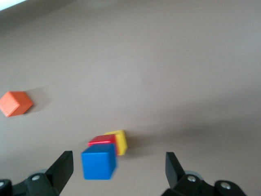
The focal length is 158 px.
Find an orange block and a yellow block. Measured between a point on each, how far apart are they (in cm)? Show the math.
Orange block: pixel (15, 103), depth ≈ 40.0 cm
Yellow block: pixel (120, 141), depth ≈ 36.8 cm
Offset in the image plane ≈ 28.5 cm
Depth offset = 40.0 − 36.8 = 3.2 cm
Total distance = √(offset in the image plane² + depth offset²) = √(28.5² + 3.2²) = 28.7 cm
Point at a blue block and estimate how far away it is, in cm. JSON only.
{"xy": [98, 161], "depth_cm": 26.5}
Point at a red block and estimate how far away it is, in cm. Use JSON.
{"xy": [103, 141], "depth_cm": 31.6}
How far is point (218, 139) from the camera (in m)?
0.375
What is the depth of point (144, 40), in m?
0.390
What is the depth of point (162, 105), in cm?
39.1
